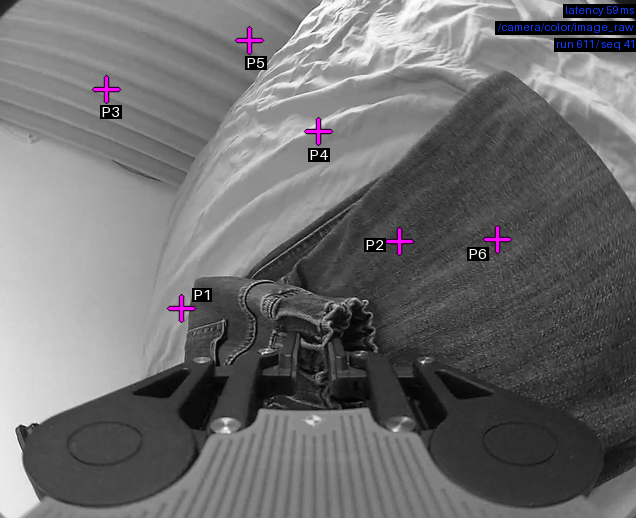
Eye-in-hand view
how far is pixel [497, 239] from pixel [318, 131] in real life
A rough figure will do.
~222 mm
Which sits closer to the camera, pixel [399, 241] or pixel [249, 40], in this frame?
pixel [399, 241]
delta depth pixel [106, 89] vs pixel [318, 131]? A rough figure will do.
~809 mm
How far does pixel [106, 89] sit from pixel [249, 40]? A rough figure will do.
~823 mm
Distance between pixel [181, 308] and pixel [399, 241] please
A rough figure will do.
~407 mm
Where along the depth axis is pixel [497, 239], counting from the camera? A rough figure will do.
~131 mm
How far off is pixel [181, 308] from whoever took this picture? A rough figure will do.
~465 mm
